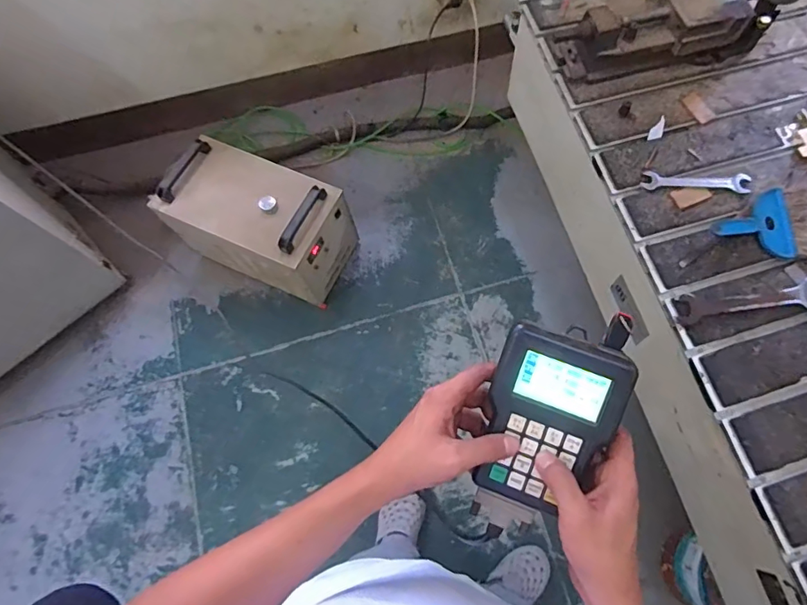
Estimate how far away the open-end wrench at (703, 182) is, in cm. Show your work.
Edge pixels: (640, 180), (752, 184)
Actual size across the view: about 20.3 cm
Apparent size = sqrt((752 - 640)^2 + (184 - 180)^2) = 112 px
Focal length: about 500 px
Depth = focal length * actual size / apparent size = 500 * 20.3 / 112 = 90.6 cm
